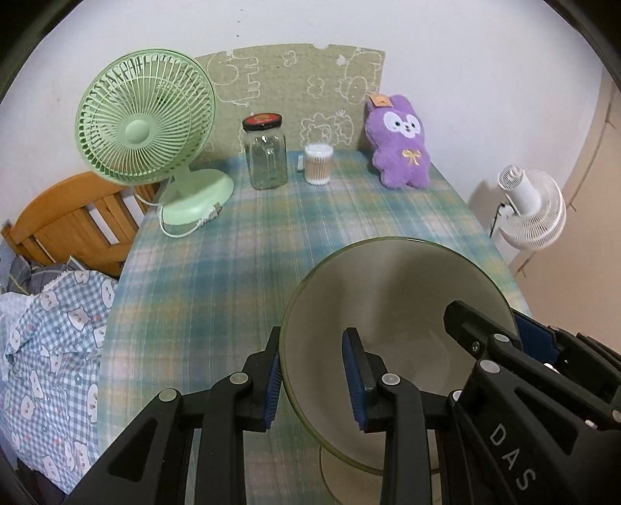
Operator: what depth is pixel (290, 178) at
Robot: About 47.2 cm.
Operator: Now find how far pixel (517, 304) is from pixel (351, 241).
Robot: About 31.7 cm.
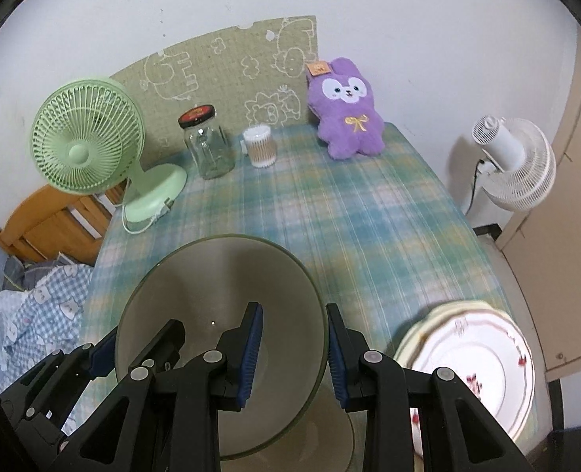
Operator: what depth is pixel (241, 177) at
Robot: About 46.3 cm.
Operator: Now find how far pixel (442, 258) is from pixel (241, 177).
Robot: About 38.3 cm.
